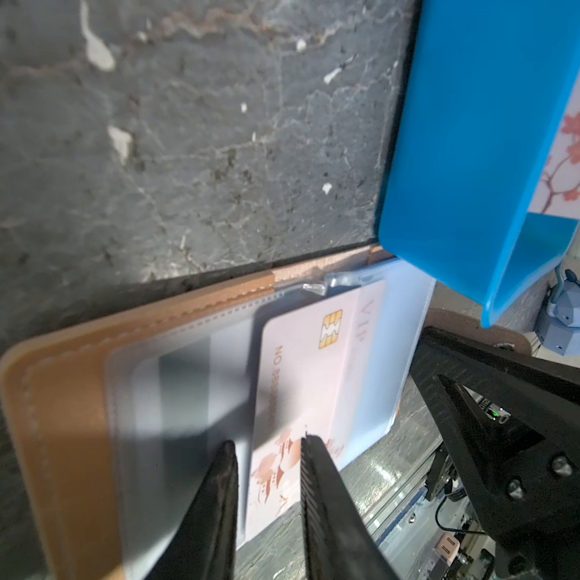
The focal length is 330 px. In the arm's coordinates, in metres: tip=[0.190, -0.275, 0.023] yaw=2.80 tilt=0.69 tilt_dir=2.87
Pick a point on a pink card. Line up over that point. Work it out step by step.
Pink card: at (314, 355)
Spot straight below the gripper: (257, 446)
Error right in the image ≈ 0.022 m
Error up in the image ≈ 0.023 m
Image right, in the arm's axes = (cos(yaw), sin(yaw)) = (cos(2.80), sin(2.80)) = (-0.942, 0.335)
Image up, in the arm's axes = (-sin(yaw), cos(yaw)) = (-0.335, -0.942)
Move = error right × image right + error up × image up = 0.022 × (-0.942, 0.335) + 0.023 × (-0.335, -0.942) = (-0.028, -0.014) m
Target = tip + move = (0.190, -0.275) + (-0.028, -0.014) = (0.162, -0.289) m
Distance to move = √((-0.028)² + (-0.014)²) = 0.031 m
Already lined up (within 0.02 m)? 0.031 ≥ 0.02, so no
